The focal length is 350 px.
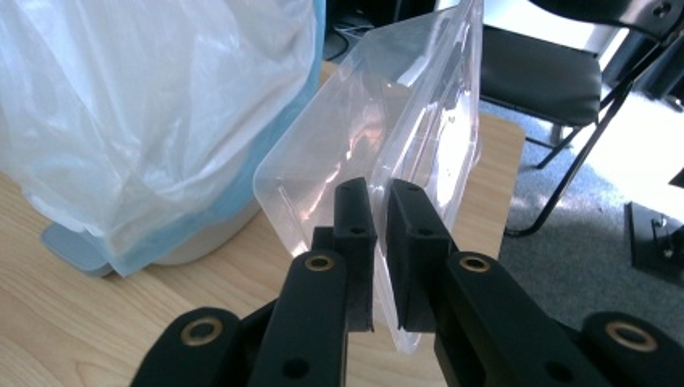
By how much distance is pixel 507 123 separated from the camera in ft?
1.548

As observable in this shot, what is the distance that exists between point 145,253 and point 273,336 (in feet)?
0.638

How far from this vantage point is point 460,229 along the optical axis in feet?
1.112

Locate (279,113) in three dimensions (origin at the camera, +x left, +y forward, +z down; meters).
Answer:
(0.038, 0.215, -0.049)

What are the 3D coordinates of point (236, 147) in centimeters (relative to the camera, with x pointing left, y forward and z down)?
(5.9, 19.7, -2.6)

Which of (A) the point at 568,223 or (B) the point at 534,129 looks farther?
(B) the point at 534,129

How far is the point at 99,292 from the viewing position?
272mm

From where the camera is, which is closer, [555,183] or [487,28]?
[487,28]

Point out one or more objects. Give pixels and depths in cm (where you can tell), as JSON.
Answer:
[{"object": "clear plastic container", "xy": [379, 137]}, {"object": "plastic bag", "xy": [137, 104], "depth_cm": 15.7}]

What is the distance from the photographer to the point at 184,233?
0.717ft

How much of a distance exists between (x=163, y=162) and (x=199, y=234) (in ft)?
0.361

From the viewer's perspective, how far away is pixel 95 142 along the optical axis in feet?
0.499

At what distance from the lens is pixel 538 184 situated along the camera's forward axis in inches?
49.81

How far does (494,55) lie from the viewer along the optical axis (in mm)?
965

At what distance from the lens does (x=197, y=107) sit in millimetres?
179

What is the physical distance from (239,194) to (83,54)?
0.351ft

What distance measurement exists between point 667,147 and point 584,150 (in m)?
0.971

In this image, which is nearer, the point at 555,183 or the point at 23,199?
the point at 23,199
